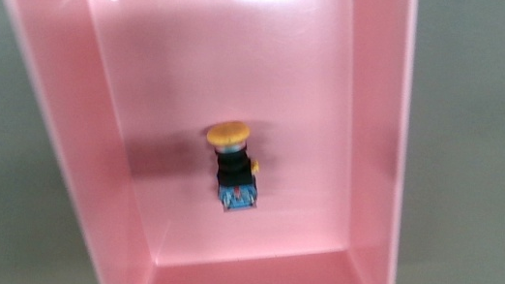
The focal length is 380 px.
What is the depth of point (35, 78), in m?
0.243
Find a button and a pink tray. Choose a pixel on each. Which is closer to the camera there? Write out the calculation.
Button: pixel (234, 165), depth ≈ 33.7 cm
Pink tray: pixel (389, 122), depth ≈ 26.5 cm
Depths: 26.5 < 33.7
Closer to the camera: pink tray
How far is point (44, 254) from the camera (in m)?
0.409
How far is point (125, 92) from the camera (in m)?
0.339
